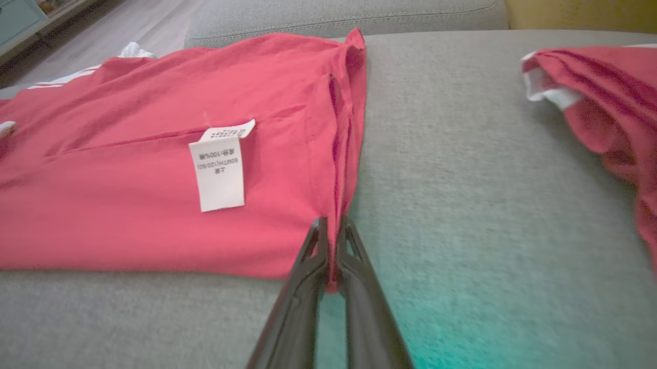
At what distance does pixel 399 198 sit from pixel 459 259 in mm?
38

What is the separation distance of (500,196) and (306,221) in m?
0.091

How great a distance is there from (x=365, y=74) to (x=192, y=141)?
12.5 cm

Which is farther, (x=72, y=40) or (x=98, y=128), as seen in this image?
(x=72, y=40)

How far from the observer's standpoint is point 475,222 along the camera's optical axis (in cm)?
11.1

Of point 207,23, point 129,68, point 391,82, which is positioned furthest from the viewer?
point 207,23

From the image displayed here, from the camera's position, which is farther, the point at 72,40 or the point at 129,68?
the point at 72,40

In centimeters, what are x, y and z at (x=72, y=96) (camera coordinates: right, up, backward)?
(-23.7, 10.0, -22.2)

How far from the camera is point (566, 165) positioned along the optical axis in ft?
0.396

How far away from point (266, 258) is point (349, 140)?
7.4 centimetres

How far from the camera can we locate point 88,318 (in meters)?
0.111

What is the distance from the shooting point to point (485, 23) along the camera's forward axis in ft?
1.140

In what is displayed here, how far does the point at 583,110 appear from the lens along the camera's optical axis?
112 mm

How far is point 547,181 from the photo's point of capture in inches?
4.63

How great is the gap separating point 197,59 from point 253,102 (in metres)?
0.102

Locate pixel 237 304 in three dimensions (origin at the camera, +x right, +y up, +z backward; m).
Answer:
(-0.038, -0.042, -0.106)

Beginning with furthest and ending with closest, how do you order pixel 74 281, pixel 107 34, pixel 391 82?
pixel 107 34, pixel 391 82, pixel 74 281

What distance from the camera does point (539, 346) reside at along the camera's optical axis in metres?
0.085

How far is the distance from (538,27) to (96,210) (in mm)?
525

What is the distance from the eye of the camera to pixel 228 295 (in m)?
0.108

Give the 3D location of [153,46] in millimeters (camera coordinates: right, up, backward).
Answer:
(-939, 850, -1311)

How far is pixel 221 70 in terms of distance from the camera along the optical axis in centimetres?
21.9

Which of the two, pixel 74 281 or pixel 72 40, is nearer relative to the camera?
pixel 74 281
